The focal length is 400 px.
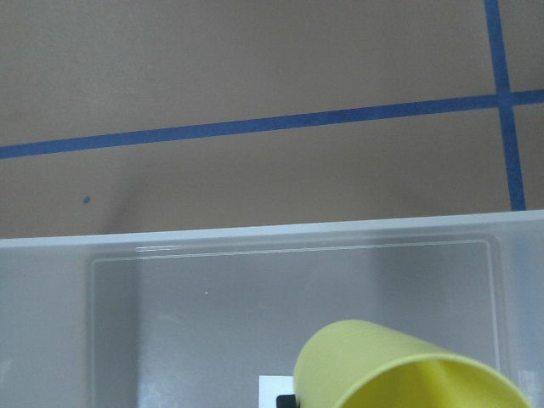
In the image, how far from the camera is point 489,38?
290 millimetres

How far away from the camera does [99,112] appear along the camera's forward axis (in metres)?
0.31

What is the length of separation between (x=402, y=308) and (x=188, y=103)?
22.0 centimetres

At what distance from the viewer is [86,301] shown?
0.986ft

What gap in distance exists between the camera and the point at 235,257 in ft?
0.96

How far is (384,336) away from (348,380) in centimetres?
5.7

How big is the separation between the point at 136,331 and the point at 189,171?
127mm

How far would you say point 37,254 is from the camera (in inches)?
12.05

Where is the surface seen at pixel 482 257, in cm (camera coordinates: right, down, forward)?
(14.8, 3.6, 27.9)

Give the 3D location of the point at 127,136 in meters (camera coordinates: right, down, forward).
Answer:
(-0.112, -0.054, 0.308)

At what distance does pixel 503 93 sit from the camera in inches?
11.30

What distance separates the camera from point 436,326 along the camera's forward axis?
0.912ft

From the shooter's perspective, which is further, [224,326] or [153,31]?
[153,31]

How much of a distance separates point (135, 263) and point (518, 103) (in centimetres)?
30.6

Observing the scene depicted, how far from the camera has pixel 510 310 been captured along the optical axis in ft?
0.90

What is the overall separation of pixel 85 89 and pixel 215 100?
4.17 inches

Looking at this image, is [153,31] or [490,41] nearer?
[490,41]

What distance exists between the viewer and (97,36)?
0.32 metres

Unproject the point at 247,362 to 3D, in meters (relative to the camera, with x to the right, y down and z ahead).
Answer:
(-0.018, 0.114, 0.287)

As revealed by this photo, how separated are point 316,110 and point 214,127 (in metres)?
0.08
